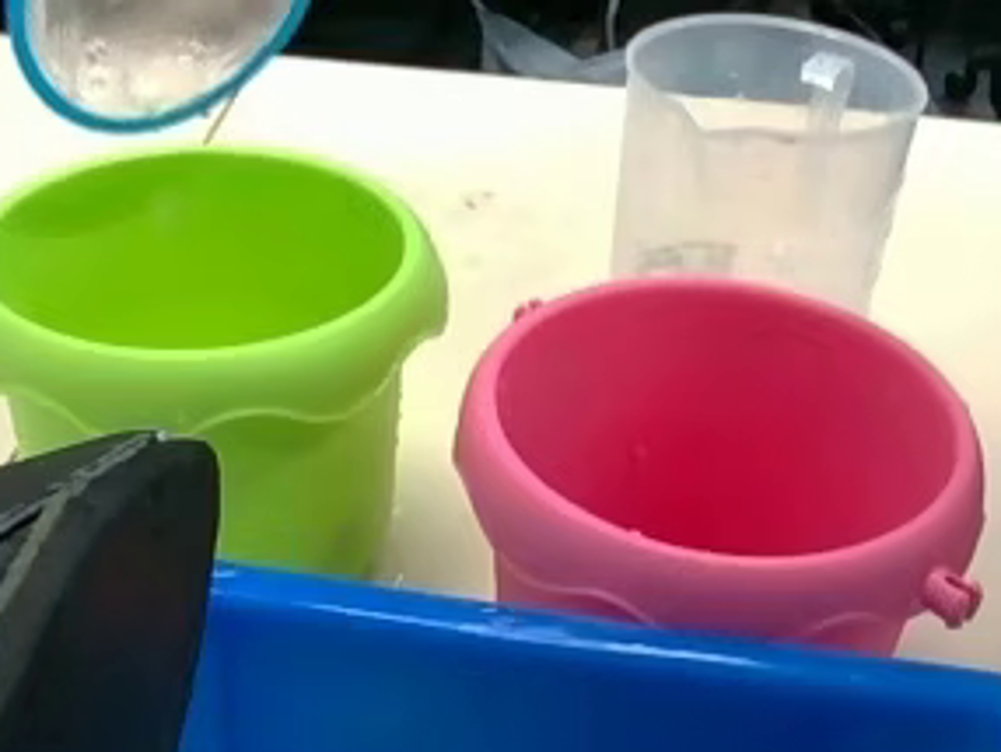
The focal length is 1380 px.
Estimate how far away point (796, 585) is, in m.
0.25
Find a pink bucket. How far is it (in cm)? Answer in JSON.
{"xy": [701, 456], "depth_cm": 34.8}
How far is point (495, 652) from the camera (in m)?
0.24
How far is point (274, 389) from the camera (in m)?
0.29
